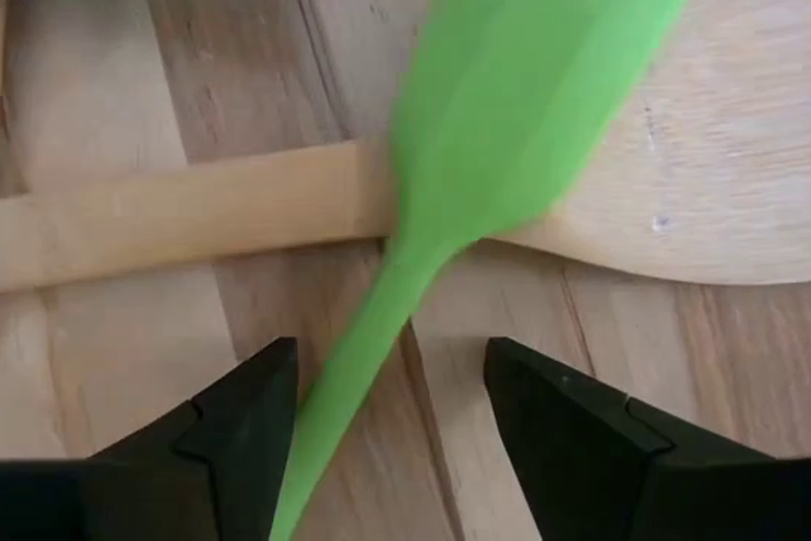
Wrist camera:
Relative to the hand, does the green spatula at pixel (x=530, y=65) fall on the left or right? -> right
